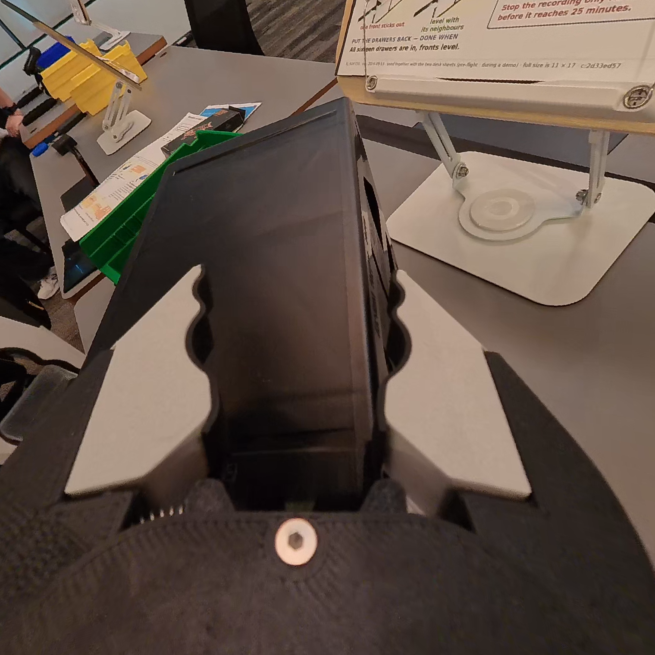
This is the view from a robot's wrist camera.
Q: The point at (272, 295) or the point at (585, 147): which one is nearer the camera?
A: the point at (272, 295)
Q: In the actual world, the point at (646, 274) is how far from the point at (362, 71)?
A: ~313 mm
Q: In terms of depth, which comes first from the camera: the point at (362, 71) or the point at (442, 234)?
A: the point at (362, 71)
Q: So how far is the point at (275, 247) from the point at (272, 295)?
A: ~32 mm
